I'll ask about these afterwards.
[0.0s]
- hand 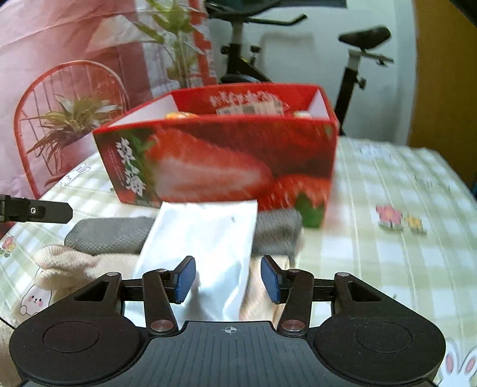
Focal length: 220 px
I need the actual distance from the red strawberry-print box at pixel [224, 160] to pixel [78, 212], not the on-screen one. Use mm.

298 mm

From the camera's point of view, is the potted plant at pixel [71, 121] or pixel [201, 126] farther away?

the potted plant at pixel [71, 121]

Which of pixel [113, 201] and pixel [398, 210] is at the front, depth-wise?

pixel [398, 210]

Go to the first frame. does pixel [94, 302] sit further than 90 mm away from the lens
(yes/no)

no

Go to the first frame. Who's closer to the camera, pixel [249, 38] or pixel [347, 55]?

pixel [347, 55]

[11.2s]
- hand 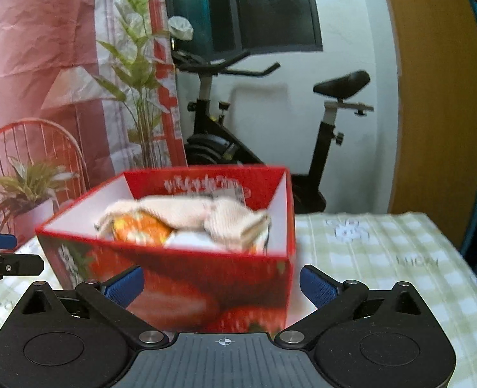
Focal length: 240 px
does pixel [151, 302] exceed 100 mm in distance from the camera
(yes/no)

yes

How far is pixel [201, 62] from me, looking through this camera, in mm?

1104 mm

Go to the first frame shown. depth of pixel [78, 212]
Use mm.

340 mm

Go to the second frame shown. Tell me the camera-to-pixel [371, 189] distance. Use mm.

1171 mm

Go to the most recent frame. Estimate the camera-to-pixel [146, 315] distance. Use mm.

225 mm

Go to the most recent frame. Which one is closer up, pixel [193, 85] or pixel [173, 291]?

pixel [173, 291]

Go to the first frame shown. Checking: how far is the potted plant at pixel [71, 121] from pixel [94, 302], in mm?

695 mm

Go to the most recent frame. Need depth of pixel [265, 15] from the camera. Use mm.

1165 mm

